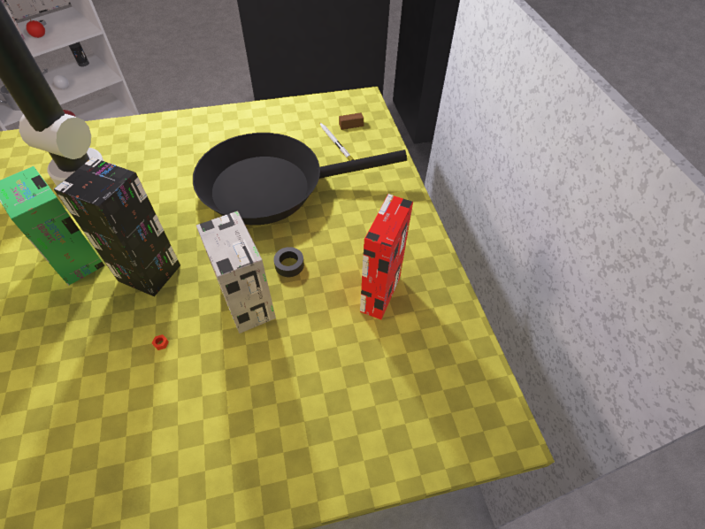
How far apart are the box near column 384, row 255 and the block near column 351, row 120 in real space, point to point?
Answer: 20.1 inches.
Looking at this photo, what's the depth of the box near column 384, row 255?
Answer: 23.2 inches.
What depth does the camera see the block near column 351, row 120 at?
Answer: 39.2 inches.
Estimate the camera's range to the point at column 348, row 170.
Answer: 34.0 inches.
